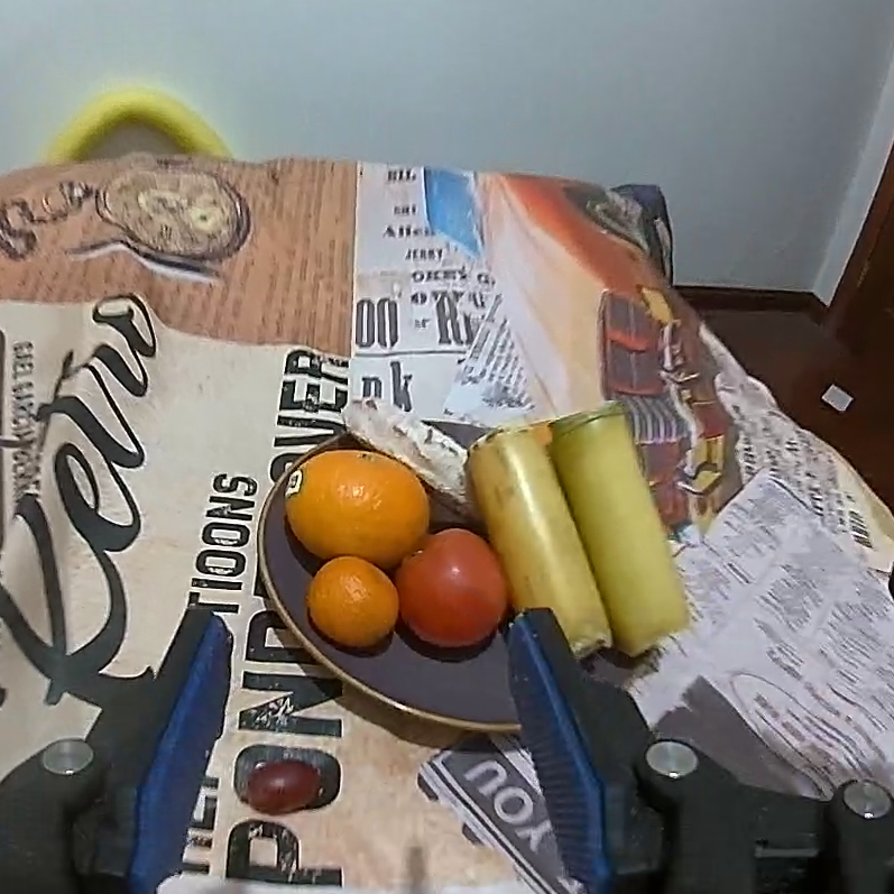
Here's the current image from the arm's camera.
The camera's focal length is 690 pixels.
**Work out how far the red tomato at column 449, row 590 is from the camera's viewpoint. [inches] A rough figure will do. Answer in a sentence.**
From the viewpoint of this photo, the red tomato at column 449, row 590 is 11 in away.

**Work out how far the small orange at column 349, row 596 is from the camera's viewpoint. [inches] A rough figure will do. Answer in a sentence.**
From the viewpoint of this photo, the small orange at column 349, row 596 is 10 in away.

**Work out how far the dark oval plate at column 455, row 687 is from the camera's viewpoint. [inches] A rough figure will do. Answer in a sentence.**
From the viewpoint of this photo, the dark oval plate at column 455, row 687 is 11 in away.

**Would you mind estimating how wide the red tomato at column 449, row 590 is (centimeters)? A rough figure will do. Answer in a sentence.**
The red tomato at column 449, row 590 is approximately 5 cm in width.

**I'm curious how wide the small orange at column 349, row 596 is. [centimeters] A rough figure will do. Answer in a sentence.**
From the image, the width of the small orange at column 349, row 596 is estimated at 4 cm.

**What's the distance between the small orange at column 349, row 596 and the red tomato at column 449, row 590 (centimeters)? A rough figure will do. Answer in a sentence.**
Measured in 3D, the distance from the small orange at column 349, row 596 to the red tomato at column 449, row 590 is 4 cm.

